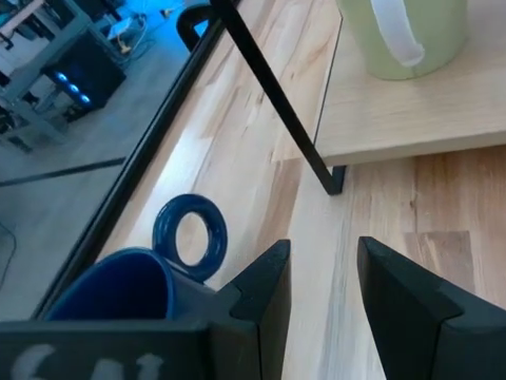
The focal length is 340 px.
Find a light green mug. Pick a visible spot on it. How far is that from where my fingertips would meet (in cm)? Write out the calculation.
Where the fingertips would meet: at (322, 253), depth ≈ 11.0 cm
Light green mug: at (408, 32), depth ≈ 18.7 cm
Ahead = object depth - fingertip depth = 18.7 - 11.0 = 7.7 cm
Right of the fingertips ≈ 5.5 cm
Down from the fingertips ≈ -10.8 cm
Distance = √(ahead² + right² + down²) = √(7.7² + 5.5² + (-10.8)²) = 14.4 cm
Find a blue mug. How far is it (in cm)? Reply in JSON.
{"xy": [141, 285], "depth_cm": 21.8}
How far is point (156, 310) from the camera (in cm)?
23.2
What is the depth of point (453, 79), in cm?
23.6
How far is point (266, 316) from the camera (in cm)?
6.3
